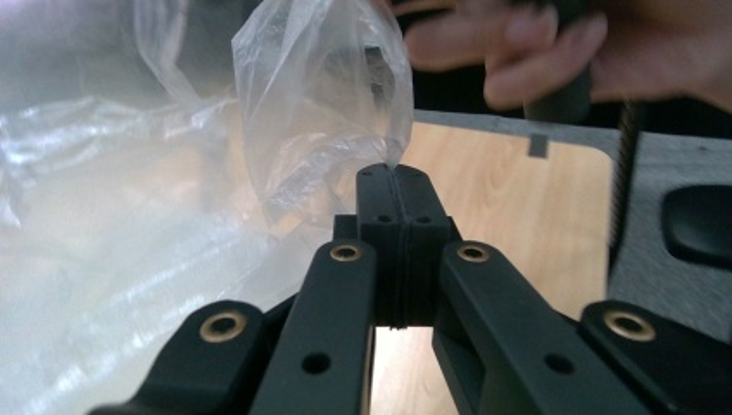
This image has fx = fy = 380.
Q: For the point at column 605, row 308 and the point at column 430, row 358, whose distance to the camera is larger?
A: point at column 430, row 358
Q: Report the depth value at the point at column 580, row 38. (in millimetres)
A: 119
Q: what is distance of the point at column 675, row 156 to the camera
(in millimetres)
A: 1352
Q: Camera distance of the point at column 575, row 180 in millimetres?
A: 390
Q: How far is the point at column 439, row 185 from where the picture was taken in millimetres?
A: 411
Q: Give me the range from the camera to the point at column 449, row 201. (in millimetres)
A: 390
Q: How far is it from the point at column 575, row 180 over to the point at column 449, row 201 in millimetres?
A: 134
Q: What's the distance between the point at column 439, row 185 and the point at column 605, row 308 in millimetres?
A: 355
